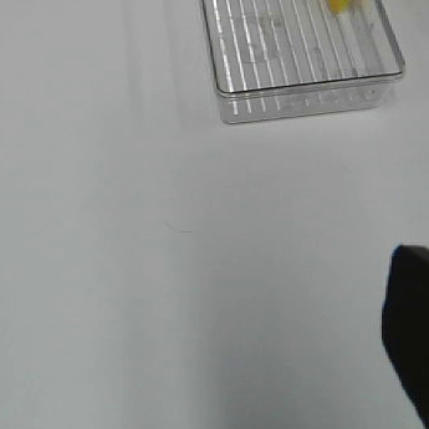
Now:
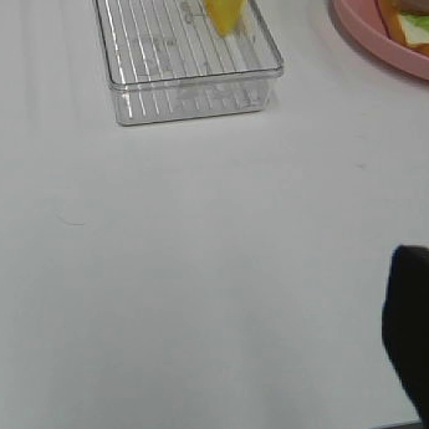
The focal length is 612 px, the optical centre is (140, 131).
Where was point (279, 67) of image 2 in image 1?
[399, 72]
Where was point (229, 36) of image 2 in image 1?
[343, 14]
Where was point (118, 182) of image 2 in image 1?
[224, 187]
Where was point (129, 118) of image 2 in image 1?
[234, 116]
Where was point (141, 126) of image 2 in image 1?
[246, 124]
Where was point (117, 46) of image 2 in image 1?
[220, 28]
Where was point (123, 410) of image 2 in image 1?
[232, 428]
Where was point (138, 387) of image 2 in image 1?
[246, 405]
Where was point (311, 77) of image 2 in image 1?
out of view
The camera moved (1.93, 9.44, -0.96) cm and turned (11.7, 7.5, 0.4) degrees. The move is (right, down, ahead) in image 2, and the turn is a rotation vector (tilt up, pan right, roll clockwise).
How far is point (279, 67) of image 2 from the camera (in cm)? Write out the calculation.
Match in image 1: (399, 72)
Lens distortion: small
Without the rotation = (399, 72) rotated by (-11.7, -7.5, -0.4) degrees = (309, 196)
Shift in y = 196 - 67 = 129 px
Pixels from centre = 196 - 131 = 65 px
Depth = (focal length * move down - pixels from centre * move ahead) / shift = (612 * 9.44 - 65 * (-0.96)) / 129 = (5777.28 - (-62.4)) / 129 = 5839.68 / 129 = 45.3 cm
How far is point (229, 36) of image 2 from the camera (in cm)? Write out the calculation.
Match in image 1: (343, 14)
Lens distortion: small
Without the rotation = (343, 14) rotated by (-11.7, -7.5, -0.4) degrees = (254, 141)
Shift in y = 141 - 36 = 105 px
Pixels from centre = 141 - 131 = 10 px
Depth = (focal length * move down - pixels from centre * move ahead) / shift = (612 * 9.44 - 10 * (-0.96)) / 105 = (5777.28 - (-9.6)) / 105 = 5786.88 / 105 = 55.1 cm
